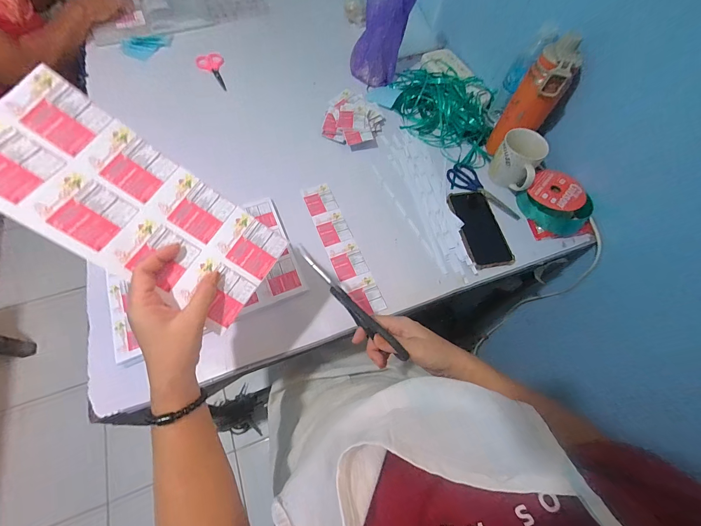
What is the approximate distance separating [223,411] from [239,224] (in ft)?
2.60

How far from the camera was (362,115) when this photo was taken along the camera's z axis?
675 millimetres

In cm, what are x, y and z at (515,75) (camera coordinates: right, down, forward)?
(35.2, -40.0, 64.7)

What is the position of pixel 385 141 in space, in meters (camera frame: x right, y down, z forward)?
(0.080, -0.279, 0.696)

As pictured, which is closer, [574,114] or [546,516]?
[546,516]

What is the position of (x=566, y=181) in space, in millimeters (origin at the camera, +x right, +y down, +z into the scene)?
(435, -164, 610)

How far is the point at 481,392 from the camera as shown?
0.30 metres

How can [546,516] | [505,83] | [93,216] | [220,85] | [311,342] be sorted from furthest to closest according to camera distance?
[220,85], [505,83], [311,342], [93,216], [546,516]

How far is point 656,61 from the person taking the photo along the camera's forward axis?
37.4 centimetres

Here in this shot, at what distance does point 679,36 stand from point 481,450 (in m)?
0.49

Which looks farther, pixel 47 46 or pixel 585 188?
pixel 47 46

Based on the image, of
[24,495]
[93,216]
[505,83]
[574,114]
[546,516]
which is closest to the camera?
[546,516]

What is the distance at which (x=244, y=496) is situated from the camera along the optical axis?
3.329ft

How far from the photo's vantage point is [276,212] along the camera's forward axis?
58.2cm

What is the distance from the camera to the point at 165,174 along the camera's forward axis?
13.29 inches

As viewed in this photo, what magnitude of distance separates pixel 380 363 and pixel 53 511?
1458mm

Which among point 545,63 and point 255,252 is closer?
point 255,252

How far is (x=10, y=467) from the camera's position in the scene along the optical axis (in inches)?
40.98

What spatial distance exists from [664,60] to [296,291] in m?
0.57

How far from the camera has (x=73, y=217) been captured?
299mm

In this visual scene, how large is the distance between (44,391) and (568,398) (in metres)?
1.85

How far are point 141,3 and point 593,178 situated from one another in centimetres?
124.1

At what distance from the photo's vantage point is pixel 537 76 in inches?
21.47
